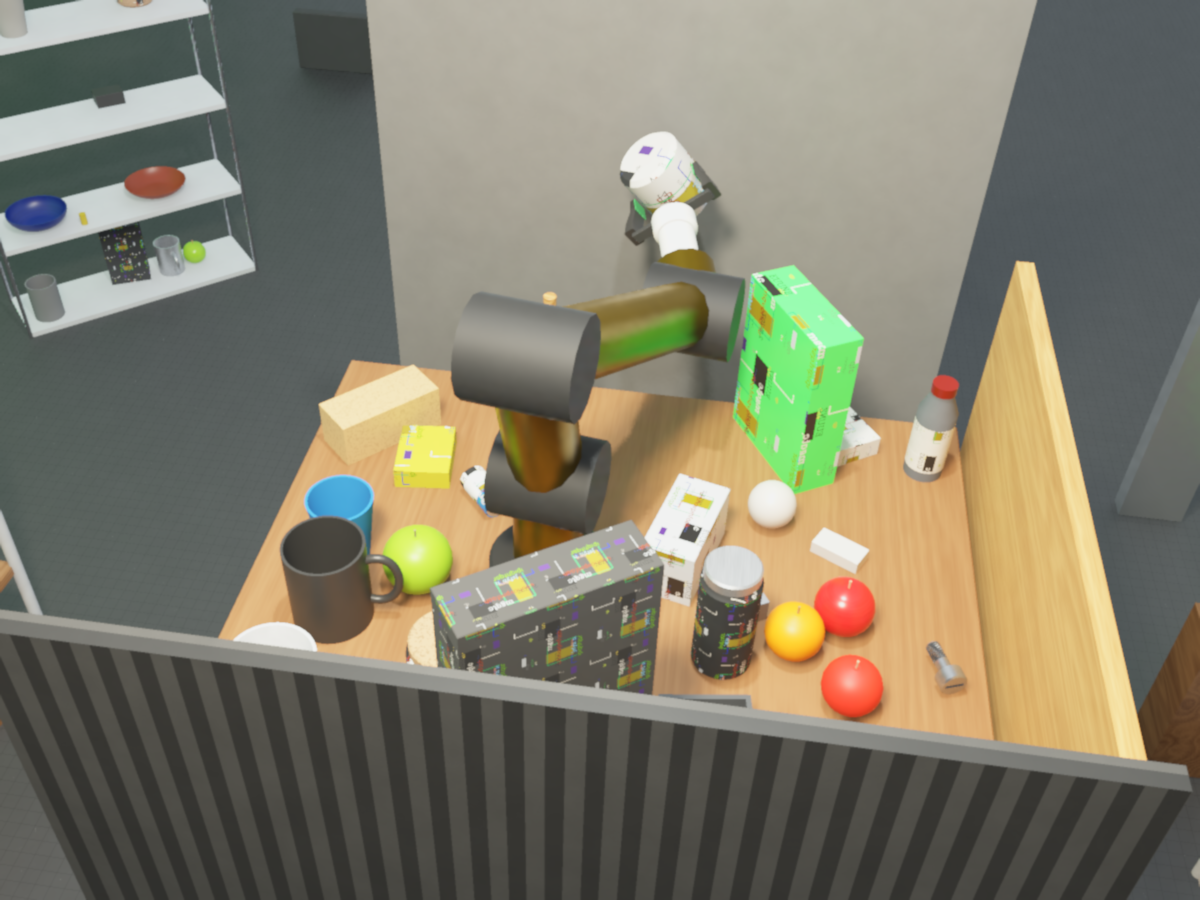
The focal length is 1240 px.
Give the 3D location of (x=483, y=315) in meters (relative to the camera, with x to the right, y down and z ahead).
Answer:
(-0.102, -0.118, 1.089)

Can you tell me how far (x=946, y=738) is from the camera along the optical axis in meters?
0.821

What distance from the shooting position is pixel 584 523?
1.264m

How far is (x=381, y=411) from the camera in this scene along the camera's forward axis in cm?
152.4

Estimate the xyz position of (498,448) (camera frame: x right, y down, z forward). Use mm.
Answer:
(-104, -2, 1271)

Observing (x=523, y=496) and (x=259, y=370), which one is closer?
(x=523, y=496)

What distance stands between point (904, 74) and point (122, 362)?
215.3cm

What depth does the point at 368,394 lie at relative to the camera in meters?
1.548

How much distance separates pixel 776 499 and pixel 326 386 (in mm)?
1793

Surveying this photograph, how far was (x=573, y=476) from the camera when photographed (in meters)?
1.251

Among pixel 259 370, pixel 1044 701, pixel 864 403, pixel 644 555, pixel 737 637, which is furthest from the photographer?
pixel 259 370

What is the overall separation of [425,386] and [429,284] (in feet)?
1.239

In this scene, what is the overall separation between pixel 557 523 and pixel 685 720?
476 millimetres

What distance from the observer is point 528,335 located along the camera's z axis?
1.077m

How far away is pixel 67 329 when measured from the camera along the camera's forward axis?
3.136 metres

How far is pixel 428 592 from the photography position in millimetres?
1366

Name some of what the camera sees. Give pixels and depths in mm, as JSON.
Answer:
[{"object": "jar", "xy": [727, 612], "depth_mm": 1229}]

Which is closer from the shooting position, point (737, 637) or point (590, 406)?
point (737, 637)
